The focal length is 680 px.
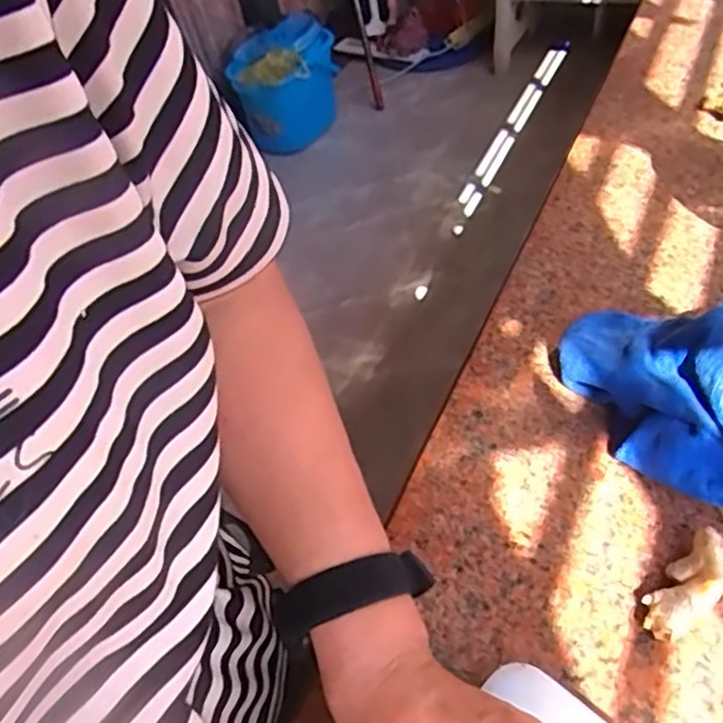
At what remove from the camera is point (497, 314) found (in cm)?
53.3

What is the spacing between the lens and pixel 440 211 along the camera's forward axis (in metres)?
2.105

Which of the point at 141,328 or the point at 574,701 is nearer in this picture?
the point at 141,328

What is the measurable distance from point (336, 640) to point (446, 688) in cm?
5.2

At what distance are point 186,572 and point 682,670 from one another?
0.862ft

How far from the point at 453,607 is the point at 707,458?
0.177 metres

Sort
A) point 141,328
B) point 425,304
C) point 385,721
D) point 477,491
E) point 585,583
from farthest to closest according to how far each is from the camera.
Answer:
point 425,304, point 477,491, point 585,583, point 385,721, point 141,328

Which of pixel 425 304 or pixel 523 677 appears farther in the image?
pixel 425 304

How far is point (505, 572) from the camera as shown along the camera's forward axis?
15.40 inches

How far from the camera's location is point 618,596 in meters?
0.371

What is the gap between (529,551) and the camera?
39.8 cm

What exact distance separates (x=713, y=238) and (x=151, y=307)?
50.4 cm

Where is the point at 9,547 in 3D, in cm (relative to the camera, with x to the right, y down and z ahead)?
(-9.0, 4.8, 18.3)

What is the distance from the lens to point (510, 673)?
0.333 m

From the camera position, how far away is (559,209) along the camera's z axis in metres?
0.616

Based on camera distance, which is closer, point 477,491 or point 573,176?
point 477,491

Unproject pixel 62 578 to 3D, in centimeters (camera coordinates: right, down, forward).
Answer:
(-8.4, 6.2, 20.1)

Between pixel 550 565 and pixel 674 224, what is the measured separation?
0.349 m

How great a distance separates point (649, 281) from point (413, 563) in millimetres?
343

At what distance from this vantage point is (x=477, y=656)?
363 millimetres

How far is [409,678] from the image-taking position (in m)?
0.284

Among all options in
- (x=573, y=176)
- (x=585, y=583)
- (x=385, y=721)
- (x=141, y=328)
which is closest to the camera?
(x=141, y=328)

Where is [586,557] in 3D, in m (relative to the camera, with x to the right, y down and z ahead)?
(0.135, 0.117, 0.389)
